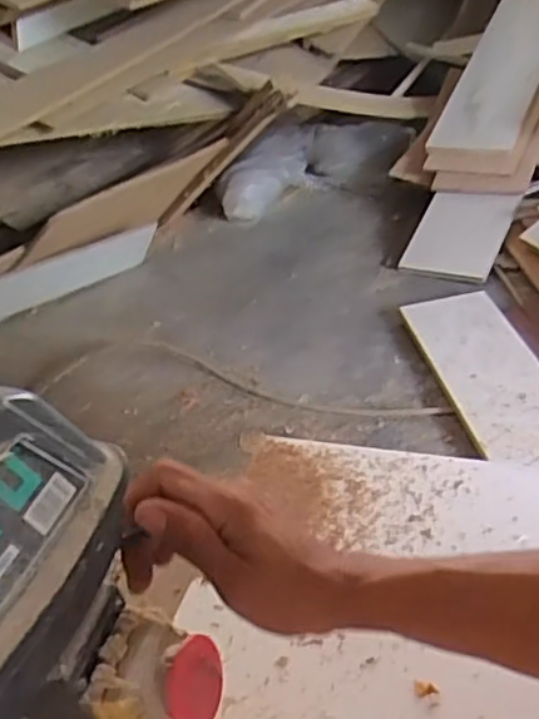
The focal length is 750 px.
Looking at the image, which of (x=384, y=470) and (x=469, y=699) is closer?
(x=469, y=699)

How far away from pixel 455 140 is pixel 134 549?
4.598 ft

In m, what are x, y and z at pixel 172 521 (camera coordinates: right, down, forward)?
(-0.050, 0.086, 0.394)

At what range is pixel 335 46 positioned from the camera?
1.811 m

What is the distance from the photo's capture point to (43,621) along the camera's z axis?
273 mm

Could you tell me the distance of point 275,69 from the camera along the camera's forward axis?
5.544 ft

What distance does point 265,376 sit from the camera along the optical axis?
1.275 metres

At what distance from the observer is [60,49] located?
1.391 m

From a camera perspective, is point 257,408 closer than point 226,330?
Yes

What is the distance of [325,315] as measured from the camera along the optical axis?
1398mm

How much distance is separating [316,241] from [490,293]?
0.453 meters

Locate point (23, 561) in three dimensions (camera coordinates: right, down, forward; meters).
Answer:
(-0.089, 0.075, 0.279)

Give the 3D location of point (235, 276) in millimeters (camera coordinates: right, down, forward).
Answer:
(-65, -162, 1547)

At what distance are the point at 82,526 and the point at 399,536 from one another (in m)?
0.416

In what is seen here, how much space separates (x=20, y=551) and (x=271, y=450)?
19.85 inches

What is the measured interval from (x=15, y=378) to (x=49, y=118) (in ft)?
1.696

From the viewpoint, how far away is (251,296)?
4.893ft

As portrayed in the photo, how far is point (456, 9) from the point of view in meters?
1.961

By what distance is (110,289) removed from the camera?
61.58 inches

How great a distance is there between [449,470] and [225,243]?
3.540ft

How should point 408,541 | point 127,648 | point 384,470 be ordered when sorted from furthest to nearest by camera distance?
1. point 384,470
2. point 408,541
3. point 127,648

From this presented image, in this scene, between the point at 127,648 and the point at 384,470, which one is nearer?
the point at 127,648

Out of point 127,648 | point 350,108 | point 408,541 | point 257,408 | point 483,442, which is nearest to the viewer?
point 127,648
